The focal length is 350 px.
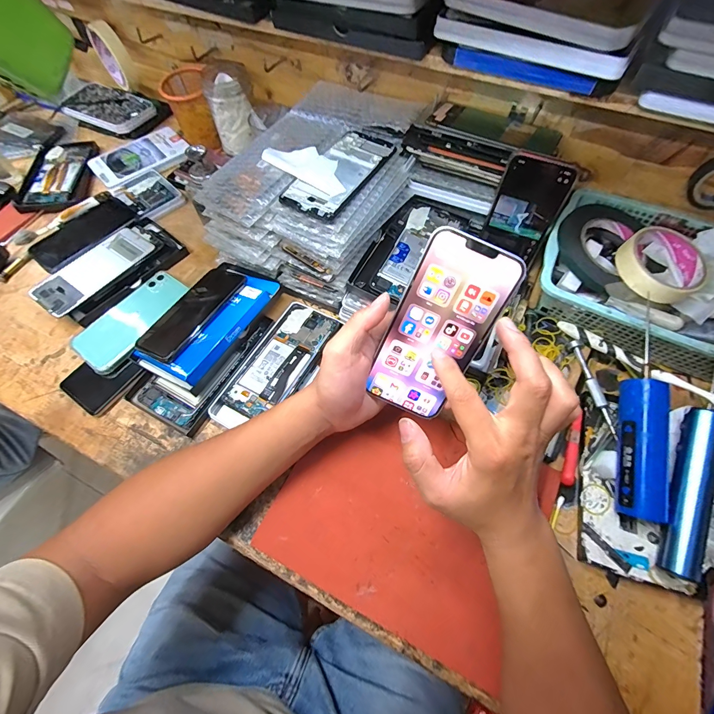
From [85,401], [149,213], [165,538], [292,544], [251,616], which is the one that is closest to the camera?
[165,538]

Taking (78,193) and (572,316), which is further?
(78,193)

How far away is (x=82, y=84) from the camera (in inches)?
26.52

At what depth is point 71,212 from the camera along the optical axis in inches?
20.91

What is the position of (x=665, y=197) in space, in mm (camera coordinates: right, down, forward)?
(377, -195, 427)

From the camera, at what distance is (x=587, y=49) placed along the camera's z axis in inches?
11.48

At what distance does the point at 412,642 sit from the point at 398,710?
0.633 ft

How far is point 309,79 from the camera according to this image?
50.8 centimetres

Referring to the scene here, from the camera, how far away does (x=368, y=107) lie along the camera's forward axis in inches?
18.23

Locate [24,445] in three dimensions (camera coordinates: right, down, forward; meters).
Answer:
(-0.570, 0.151, 0.598)

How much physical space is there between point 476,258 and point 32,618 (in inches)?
15.91

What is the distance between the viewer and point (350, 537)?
34.2 cm

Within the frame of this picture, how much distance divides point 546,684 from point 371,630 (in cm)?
13.9

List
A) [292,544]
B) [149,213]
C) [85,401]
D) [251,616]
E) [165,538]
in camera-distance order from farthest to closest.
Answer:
1. [149,213]
2. [251,616]
3. [85,401]
4. [292,544]
5. [165,538]

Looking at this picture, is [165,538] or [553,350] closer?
[165,538]

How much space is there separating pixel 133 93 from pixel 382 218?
620 mm

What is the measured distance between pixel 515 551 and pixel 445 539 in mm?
83

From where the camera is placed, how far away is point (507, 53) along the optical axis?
1.098 feet

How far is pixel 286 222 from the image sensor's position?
0.40 meters

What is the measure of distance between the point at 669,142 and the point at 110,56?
2.854 ft

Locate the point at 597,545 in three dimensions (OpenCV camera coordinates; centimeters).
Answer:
(23.0, 18.0, 33.4)

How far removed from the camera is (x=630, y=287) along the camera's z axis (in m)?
0.39

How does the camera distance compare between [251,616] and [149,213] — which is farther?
[149,213]
